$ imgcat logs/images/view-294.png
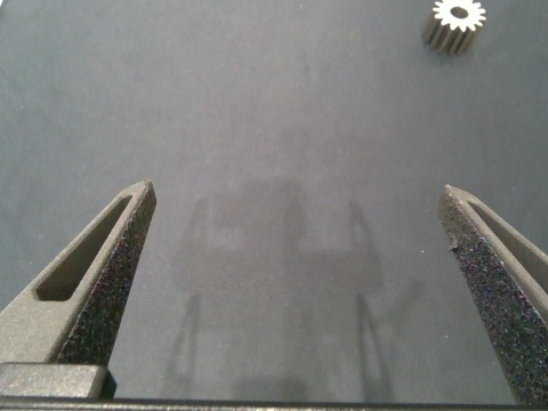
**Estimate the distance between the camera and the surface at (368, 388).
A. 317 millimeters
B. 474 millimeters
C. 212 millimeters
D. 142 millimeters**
C.

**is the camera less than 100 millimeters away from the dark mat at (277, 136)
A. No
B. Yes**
A.

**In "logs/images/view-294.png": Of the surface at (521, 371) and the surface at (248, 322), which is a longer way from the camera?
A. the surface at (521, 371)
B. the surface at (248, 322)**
B.

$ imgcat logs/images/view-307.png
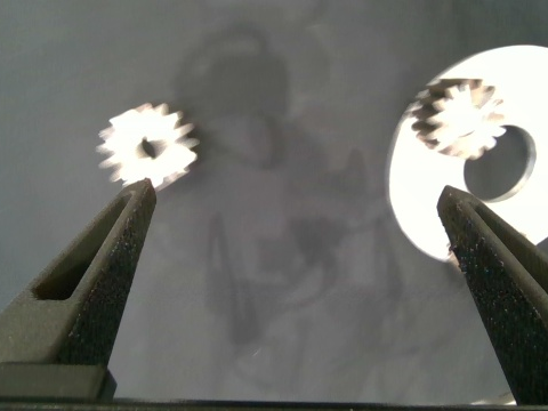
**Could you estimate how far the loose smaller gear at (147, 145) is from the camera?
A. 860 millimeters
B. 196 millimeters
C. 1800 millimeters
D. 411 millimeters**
B.

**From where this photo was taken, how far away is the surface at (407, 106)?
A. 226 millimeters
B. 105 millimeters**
A.

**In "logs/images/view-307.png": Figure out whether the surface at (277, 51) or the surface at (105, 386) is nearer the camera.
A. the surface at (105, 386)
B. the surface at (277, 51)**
A.

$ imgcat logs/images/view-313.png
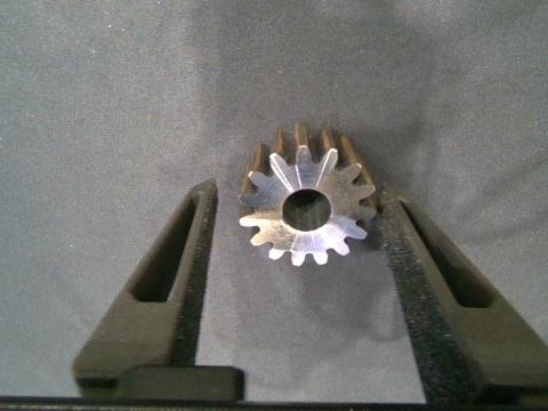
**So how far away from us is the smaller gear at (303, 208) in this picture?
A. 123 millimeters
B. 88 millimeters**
A.

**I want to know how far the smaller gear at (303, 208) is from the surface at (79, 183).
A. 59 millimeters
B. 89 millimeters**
B.

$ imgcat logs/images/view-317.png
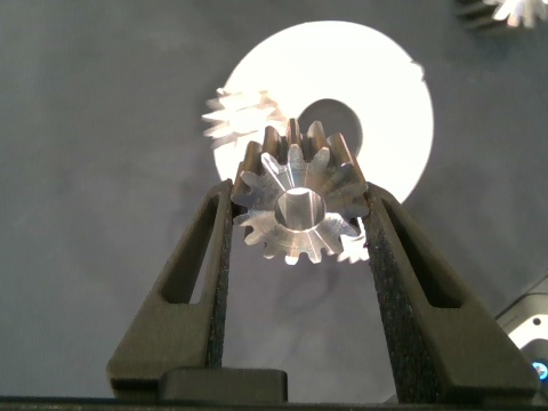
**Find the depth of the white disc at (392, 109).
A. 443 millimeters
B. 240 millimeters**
B.

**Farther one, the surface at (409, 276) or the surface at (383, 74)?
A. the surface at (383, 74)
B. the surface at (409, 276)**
A.

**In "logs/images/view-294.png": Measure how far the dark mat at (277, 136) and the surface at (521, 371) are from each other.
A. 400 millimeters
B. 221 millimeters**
B.

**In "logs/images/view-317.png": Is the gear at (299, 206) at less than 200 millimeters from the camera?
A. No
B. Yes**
B.

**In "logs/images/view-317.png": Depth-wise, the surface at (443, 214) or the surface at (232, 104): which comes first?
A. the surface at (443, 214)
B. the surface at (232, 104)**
B.

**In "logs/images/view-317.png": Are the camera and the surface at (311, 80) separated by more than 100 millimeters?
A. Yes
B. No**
A.

